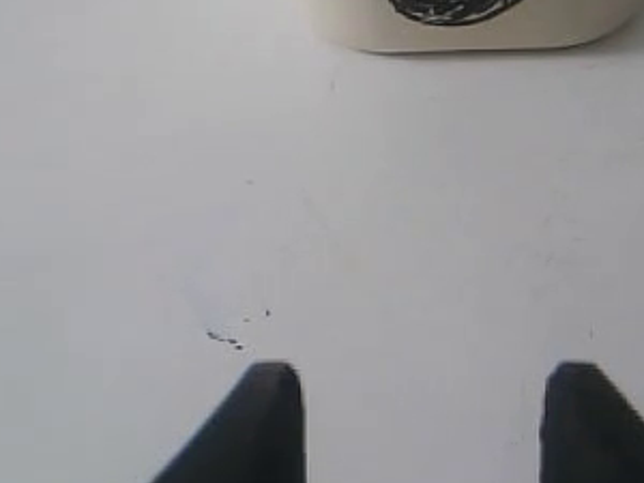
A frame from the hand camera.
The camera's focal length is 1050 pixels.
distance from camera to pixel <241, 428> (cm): 10.7
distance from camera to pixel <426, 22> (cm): 39.3
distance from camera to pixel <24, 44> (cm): 45.7
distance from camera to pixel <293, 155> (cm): 37.7
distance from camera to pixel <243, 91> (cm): 41.3
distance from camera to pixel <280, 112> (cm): 39.9
